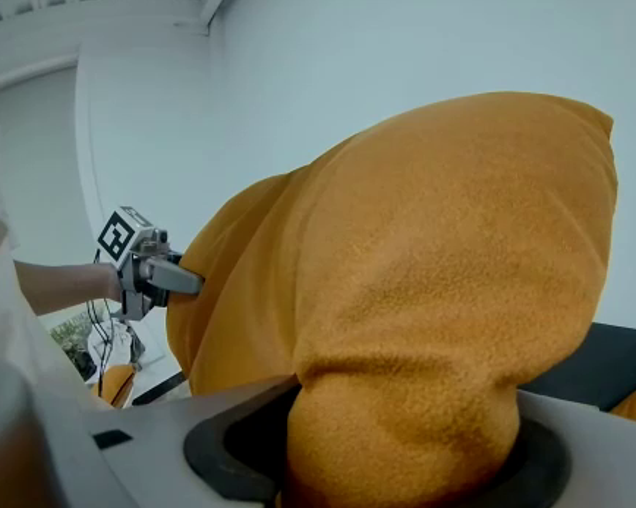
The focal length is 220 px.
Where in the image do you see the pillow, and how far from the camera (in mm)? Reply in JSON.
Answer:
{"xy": [440, 287], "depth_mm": 58}

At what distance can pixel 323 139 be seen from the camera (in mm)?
904

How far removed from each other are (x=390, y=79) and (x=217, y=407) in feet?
3.00

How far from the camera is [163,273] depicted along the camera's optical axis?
11.40 inches

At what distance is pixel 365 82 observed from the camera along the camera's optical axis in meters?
0.71

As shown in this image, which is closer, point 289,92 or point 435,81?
point 435,81

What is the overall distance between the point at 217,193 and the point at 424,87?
56.41 inches

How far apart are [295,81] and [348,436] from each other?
125.1 cm

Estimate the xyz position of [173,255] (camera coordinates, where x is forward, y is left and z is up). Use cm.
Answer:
(34.9, 23.8, 0.0)

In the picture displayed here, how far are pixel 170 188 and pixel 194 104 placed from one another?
649mm

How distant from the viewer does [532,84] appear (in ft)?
1.06

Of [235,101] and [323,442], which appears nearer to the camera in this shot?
[323,442]

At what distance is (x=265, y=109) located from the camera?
3.630ft

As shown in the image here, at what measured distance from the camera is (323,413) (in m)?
0.06

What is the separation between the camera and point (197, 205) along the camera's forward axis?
1624 millimetres

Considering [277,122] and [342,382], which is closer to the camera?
[342,382]

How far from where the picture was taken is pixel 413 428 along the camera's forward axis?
0.04m

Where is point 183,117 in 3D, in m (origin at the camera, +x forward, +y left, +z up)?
(1.477, 1.044, 1.009)
